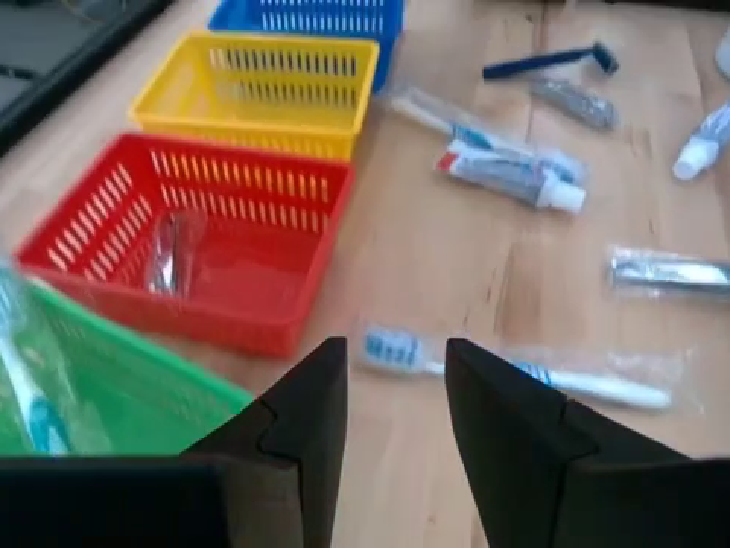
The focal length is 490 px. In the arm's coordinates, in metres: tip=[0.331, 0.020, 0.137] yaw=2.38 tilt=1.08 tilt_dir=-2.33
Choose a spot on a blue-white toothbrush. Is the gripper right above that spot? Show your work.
Blue-white toothbrush: pixel (606, 388)
Going straight down, the gripper lands at: (379, 537)
Offset right in the image ≈ 0.117 m
Offset up in the image ≈ 0.066 m
Image right, in the arm's axes = (cos(yaw), sin(yaw)) = (cos(2.38), sin(2.38)) = (-0.724, 0.690)
Image up, in the arm's axes = (-sin(yaw), cos(yaw)) = (-0.690, -0.724)
Move = offset right * image right + offset up * image up = 0.117 * (-0.724, 0.690) + 0.066 * (-0.690, -0.724) = (-0.130, 0.033) m
Target = tip + move = (0.331, 0.020) + (-0.130, 0.033) = (0.201, 0.053) m
Length of the move = sqrt((-0.130)^2 + 0.033^2) = 0.134 m
Lined up (within 0.02 m)? 0.134 >= 0.02, so no
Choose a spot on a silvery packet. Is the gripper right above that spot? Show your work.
Silvery packet: pixel (175, 250)
Going straight down, the gripper lands at: (379, 537)
Offset right in the image ≈ -0.123 m
Offset up in the image ≈ 0.158 m
Image right, in the arm's axes = (cos(yaw), sin(yaw)) = (cos(2.38), sin(2.38)) = (-0.724, 0.690)
Image up, in the arm's axes = (-sin(yaw), cos(yaw)) = (-0.690, -0.724)
Move = offset right * image right + offset up * image up = -0.123 * (-0.724, 0.690) + 0.158 * (-0.690, -0.724) = (-0.020, -0.199) m
Target = tip + move = (0.331, 0.020) + (-0.020, -0.199) = (0.311, -0.179) m
Length of the move = sqrt((-0.020)^2 + (-0.199)^2) = 0.200 m
Lined up (within 0.02 m)? 0.200 >= 0.02, so no
